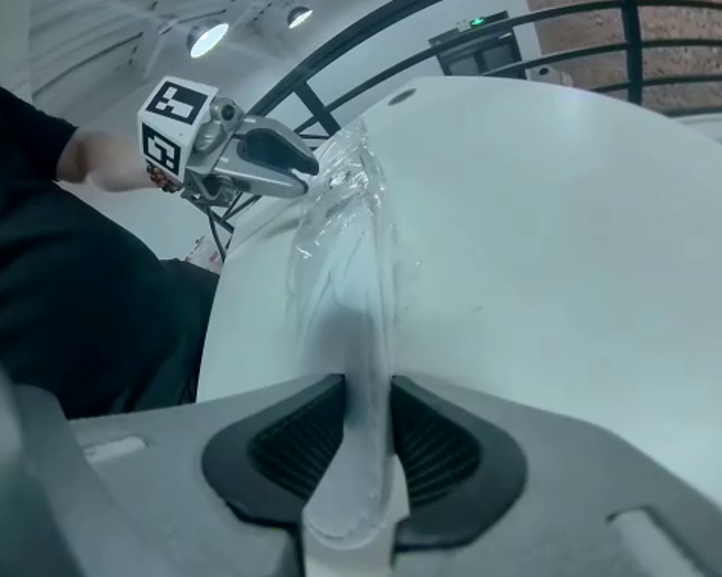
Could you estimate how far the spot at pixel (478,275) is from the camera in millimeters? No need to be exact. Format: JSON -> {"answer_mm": 141}
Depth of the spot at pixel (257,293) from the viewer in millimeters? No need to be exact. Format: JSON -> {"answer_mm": 298}
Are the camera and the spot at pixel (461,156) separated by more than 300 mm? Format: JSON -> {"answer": false}
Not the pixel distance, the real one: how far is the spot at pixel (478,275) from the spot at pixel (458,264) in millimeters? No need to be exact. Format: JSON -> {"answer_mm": 17}
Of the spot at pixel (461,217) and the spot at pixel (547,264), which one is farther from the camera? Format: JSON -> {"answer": "spot at pixel (461,217)"}
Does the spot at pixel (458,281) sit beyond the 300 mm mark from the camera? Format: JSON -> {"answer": false}
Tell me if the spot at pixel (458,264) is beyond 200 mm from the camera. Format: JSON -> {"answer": false}
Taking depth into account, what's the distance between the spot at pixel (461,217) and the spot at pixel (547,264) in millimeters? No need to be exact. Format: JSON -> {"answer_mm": 76}
